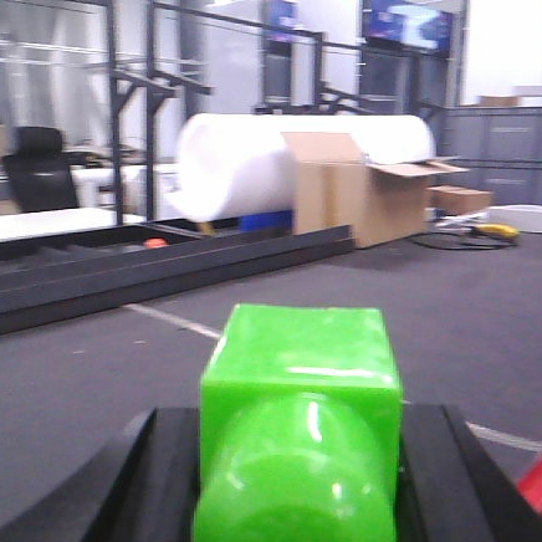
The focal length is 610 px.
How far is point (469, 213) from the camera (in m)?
2.29
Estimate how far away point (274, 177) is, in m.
1.94
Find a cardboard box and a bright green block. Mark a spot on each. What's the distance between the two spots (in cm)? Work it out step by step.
Cardboard box: at (342, 192), depth ≈ 176.6 cm
Bright green block: at (300, 409), depth ≈ 9.7 cm
Offset across the image ≈ 29.6 cm
Depth offset = 176.6 − 9.7 = 166.9 cm
Total distance = √(offset across the image² + depth offset²) = √(29.6² + 166.9²) = 169.5 cm
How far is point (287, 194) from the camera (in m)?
2.01
